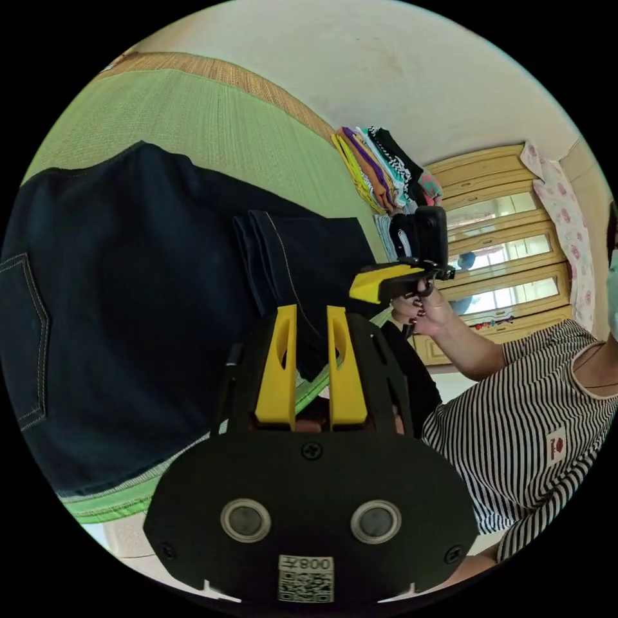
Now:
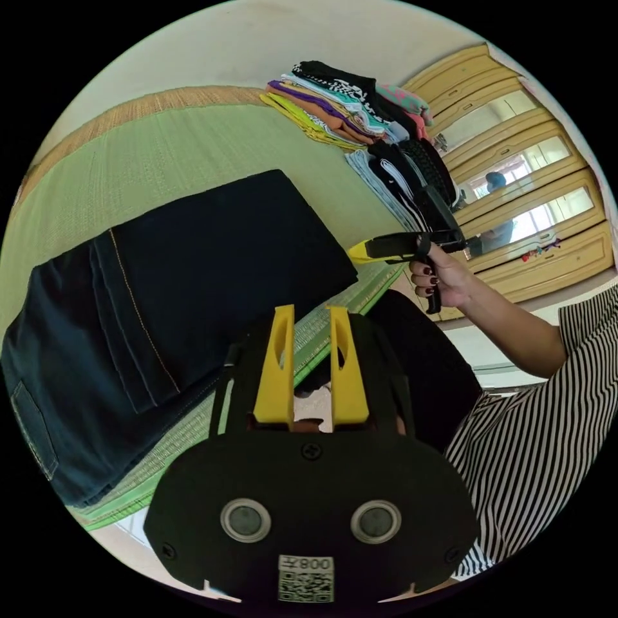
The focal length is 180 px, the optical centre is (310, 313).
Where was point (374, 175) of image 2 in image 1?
[390, 238]
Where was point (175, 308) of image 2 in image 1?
[311, 281]
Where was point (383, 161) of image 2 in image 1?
[400, 231]
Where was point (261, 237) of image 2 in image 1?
[353, 261]
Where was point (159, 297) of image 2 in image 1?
[302, 268]
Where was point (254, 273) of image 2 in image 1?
[349, 281]
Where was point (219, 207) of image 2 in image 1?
[333, 229]
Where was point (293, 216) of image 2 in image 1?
[365, 256]
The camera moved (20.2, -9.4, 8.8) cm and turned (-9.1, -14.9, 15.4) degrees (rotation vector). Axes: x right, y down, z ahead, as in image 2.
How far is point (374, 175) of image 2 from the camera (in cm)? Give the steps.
Same point in image 1: (390, 238)
Lens distortion: too large to triangulate
Depth by eye: about 47.4 cm
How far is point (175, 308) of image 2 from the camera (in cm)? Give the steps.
Same point in image 1: (311, 281)
Lens distortion: too large to triangulate
Depth by eye: about 16.8 cm
